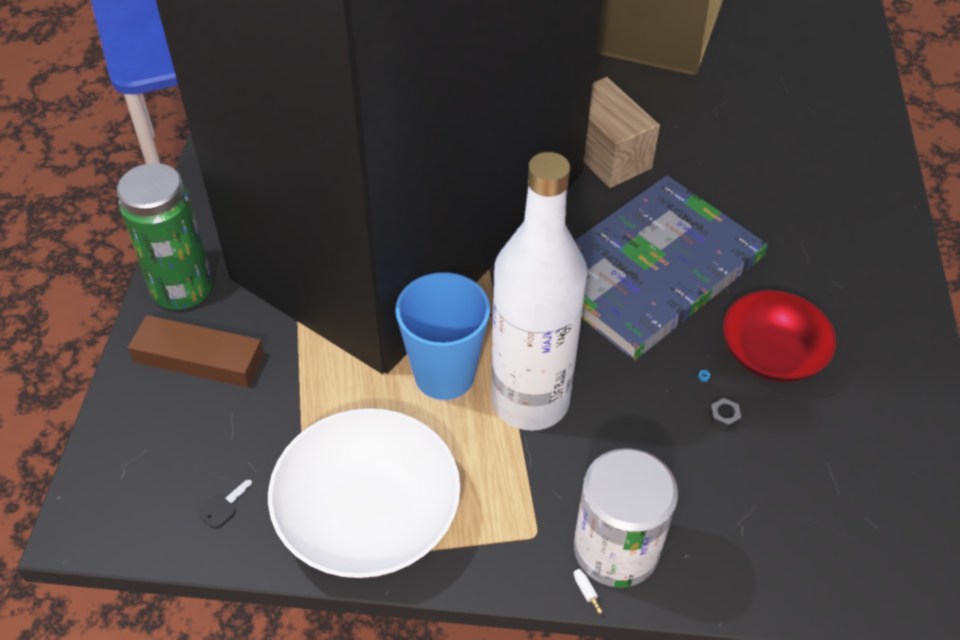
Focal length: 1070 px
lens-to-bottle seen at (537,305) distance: 86 cm
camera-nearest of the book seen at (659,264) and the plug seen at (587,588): the plug
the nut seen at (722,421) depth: 100 cm
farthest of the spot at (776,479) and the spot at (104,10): the spot at (104,10)
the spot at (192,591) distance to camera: 92 cm
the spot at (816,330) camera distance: 106 cm
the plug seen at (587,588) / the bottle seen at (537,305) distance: 24 cm
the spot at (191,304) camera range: 108 cm
